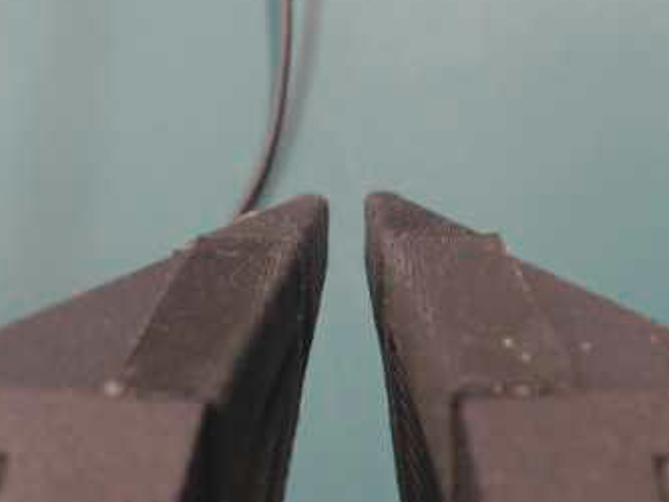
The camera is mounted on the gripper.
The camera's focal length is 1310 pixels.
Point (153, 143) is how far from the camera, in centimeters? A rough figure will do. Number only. 34
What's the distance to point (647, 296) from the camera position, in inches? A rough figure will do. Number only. 12
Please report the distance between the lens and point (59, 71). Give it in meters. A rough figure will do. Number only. 0.35
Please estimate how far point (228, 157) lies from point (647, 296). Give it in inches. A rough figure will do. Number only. 4
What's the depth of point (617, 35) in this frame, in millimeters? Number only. 359
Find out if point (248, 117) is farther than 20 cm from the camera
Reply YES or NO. YES
